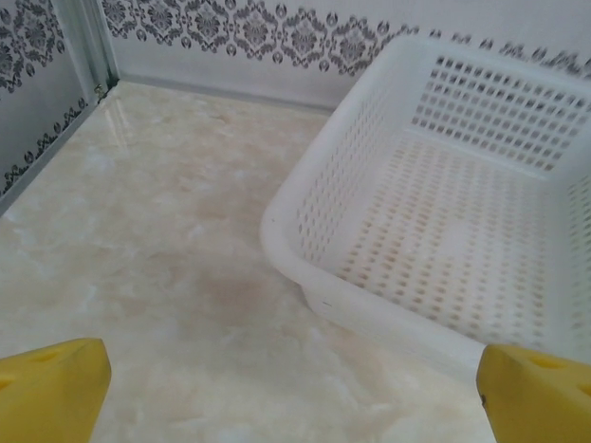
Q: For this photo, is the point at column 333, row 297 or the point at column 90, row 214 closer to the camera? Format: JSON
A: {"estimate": "point at column 333, row 297"}
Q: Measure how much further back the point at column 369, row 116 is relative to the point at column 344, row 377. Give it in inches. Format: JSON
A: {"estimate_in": 3.1}
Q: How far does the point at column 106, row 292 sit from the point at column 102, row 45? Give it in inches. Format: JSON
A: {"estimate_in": 14.2}
